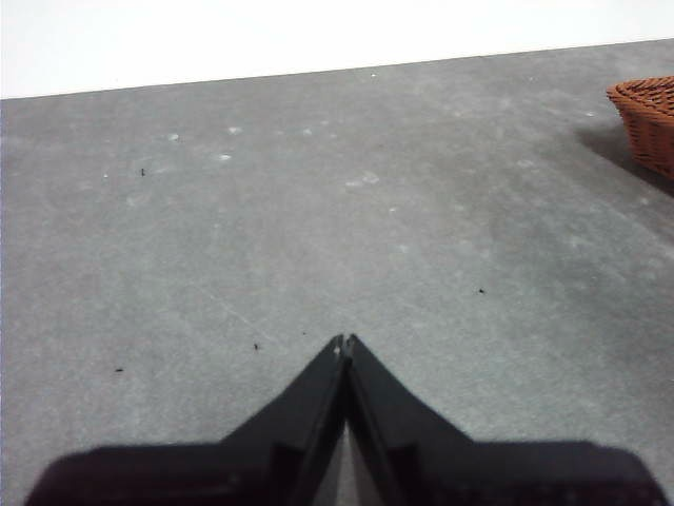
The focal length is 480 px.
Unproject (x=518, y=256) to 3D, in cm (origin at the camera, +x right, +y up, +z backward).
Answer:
(12.4, -0.2, -34.1)

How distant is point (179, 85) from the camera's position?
66.4 cm

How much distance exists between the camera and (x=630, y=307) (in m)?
0.298

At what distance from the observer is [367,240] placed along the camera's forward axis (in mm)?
357

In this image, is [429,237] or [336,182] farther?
[336,182]

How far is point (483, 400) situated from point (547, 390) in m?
0.034

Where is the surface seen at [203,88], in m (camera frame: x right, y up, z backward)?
(-0.192, 0.226, -0.655)

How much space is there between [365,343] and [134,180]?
0.287 metres

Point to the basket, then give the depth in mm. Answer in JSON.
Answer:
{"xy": [648, 117], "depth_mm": 406}

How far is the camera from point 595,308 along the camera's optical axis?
11.71 inches

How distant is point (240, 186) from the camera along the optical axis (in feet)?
1.407

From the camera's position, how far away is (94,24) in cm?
60.8

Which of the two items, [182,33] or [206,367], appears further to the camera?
[182,33]

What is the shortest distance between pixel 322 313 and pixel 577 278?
0.565 feet

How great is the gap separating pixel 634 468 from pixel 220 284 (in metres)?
0.288

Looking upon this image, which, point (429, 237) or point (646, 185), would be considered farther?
point (646, 185)

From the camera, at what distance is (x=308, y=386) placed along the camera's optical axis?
0.099 m

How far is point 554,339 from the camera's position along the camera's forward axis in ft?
0.907
